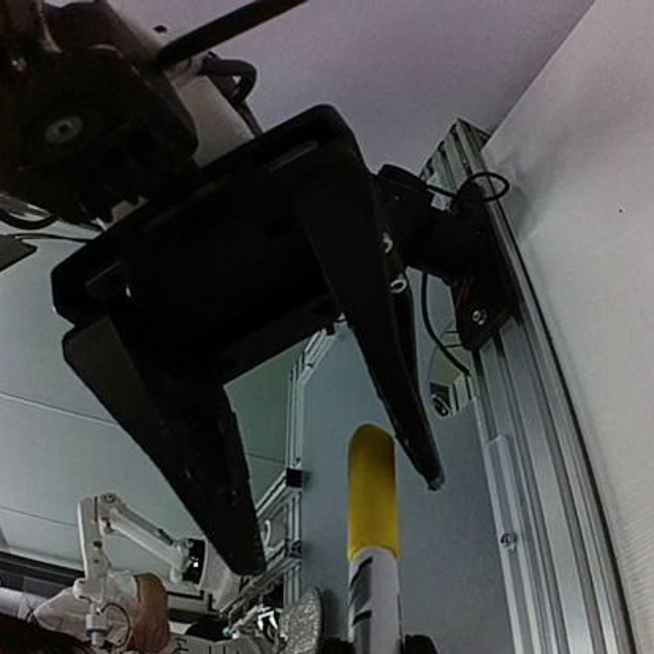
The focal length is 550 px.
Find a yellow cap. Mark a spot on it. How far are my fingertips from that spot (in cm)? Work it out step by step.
Where the fingertips would meet: at (391, 653), depth ≈ 9.4 cm
Yellow cap: at (371, 447), depth ≈ 13.4 cm
Ahead = object depth - fingertip depth = 13.4 - 9.4 = 4.0 cm
Right of the fingertips ≈ -0.4 cm
Down from the fingertips ≈ -3.5 cm
Total distance = sqrt(ahead^2 + right^2 + down^2) = sqrt(4.0^2 + (-0.4)^2 + (-3.5)^2) = 5.3 cm
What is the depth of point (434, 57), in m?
0.527
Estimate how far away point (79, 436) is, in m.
1.743
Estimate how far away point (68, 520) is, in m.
2.336
